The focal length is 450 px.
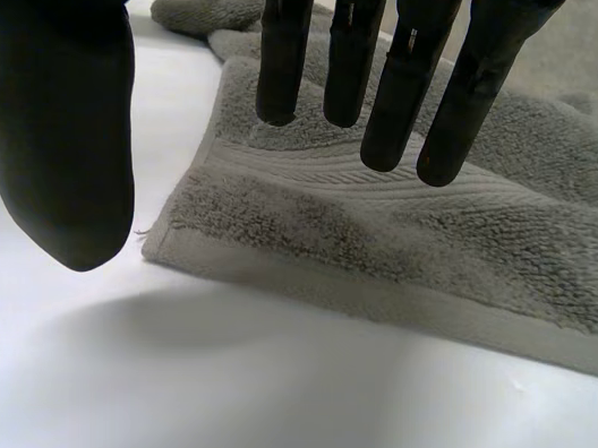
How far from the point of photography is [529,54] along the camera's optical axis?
2.344 ft

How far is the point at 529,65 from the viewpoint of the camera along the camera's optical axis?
717 millimetres

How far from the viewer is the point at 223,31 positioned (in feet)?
1.310

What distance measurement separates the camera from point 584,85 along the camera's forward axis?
66.4 cm

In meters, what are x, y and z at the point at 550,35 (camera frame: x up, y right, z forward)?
(0.286, 0.381, 0.688)

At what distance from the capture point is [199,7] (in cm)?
39.7

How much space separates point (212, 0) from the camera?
394mm

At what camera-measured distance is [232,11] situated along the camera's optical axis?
390mm

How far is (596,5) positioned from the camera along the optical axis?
641 millimetres

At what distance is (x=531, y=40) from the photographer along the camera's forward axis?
70.8 cm

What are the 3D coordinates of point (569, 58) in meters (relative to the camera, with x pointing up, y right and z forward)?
(0.247, 0.401, 0.675)
